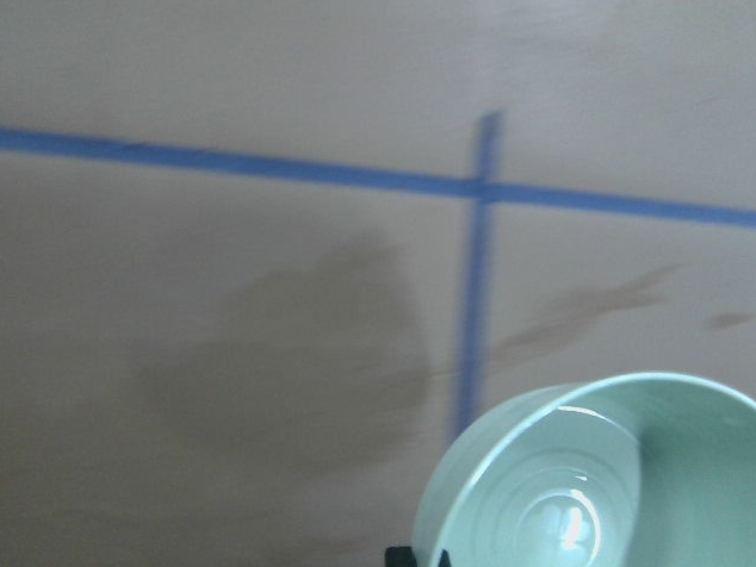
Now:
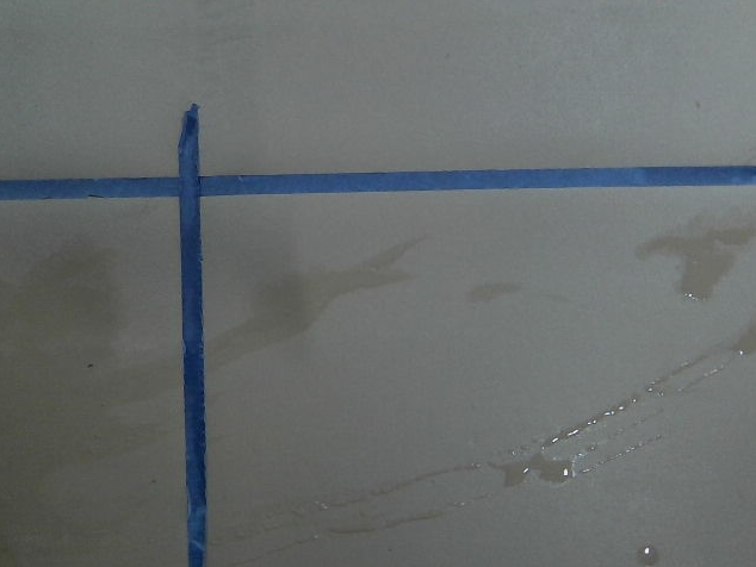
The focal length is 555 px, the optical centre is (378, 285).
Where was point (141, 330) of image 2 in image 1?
[425, 332]
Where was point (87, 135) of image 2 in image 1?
[387, 124]
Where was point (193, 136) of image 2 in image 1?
[489, 141]
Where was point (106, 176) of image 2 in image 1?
[403, 170]
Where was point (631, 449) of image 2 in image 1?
out of view
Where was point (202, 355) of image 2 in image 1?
[481, 362]
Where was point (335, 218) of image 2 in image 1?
[608, 238]
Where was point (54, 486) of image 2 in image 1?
[325, 493]
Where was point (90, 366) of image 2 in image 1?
[372, 365]
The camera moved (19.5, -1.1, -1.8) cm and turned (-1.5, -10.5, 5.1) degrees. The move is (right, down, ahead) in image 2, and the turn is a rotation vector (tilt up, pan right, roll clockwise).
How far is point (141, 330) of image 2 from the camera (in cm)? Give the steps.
Same point in image 1: (425, 332)
Lens distortion: small
With the camera's turn undone = (425, 332) rotated by (1.5, 10.5, -5.1) degrees = (533, 310)
Shift in x = 533 - 141 = 392 px
Pixels from centre = 533 - 378 = 155 px
Depth = (focal length × move right - pixels from centre × move ahead) / shift = (555 × 19.5 - 155 × (-1.8)) / 392 = (10822.5 - (-279)) / 392 = 11101.5 / 392 = 28.3 cm
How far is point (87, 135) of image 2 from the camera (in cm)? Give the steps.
Same point in image 1: (387, 124)
Lens distortion: small
With the camera's turn undone = (387, 124) rotated by (1.5, 10.5, -5.1) degrees = (475, 100)
Shift in x = 475 - 87 = 388 px
Pixels from centre = 475 - 378 = 97 px
Depth = (focal length × move right - pixels from centre × move ahead) / shift = (555 × 19.5 - 97 × (-1.8)) / 388 = (10822.5 - (-174.6)) / 388 = 10997.1 / 388 = 28.3 cm
